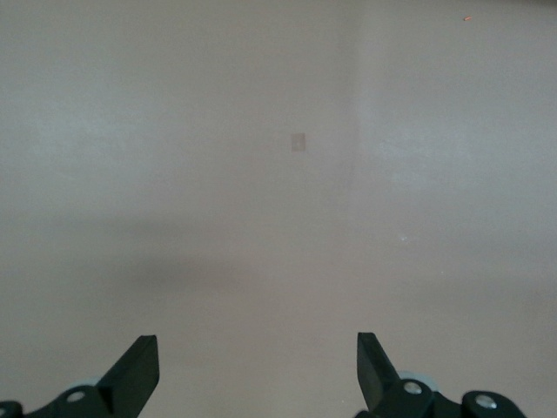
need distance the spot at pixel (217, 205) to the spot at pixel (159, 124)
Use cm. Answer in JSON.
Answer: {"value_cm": 16.3}
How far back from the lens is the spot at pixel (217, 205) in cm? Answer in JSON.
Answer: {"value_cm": 57.6}
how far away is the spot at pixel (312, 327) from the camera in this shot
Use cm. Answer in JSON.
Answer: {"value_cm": 60.2}
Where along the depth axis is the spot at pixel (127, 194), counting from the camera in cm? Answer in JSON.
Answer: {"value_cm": 57.3}
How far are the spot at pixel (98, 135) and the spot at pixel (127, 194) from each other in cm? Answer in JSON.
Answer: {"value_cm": 10.8}
